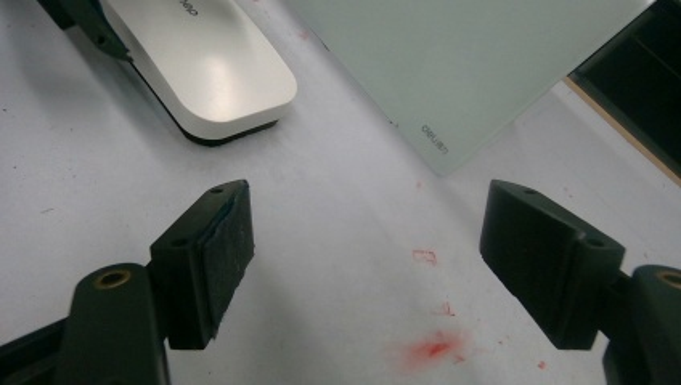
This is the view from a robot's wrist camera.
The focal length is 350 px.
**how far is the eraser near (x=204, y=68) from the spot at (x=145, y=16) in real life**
0.033 metres

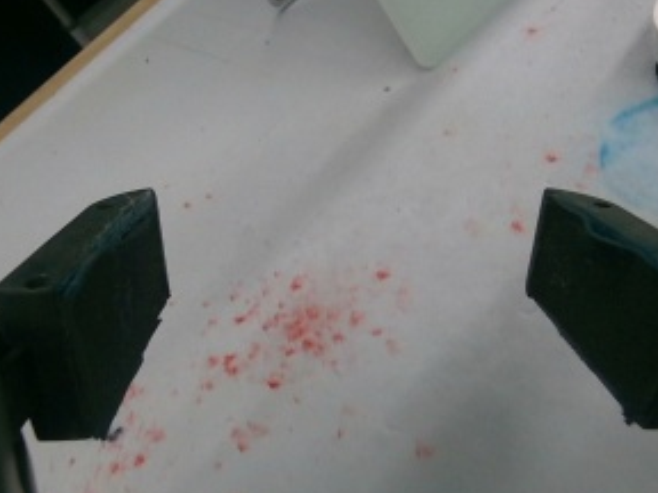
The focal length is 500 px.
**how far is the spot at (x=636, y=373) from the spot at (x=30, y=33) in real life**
1.759 metres

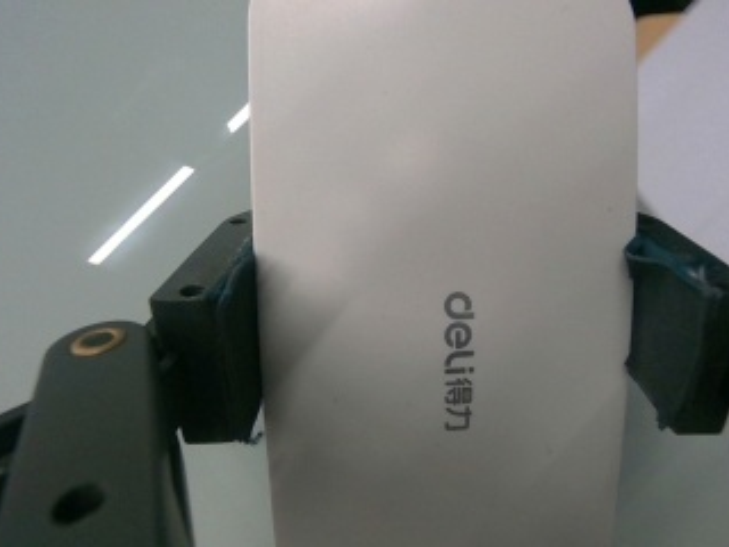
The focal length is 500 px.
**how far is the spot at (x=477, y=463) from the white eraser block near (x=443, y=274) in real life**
0.038 metres

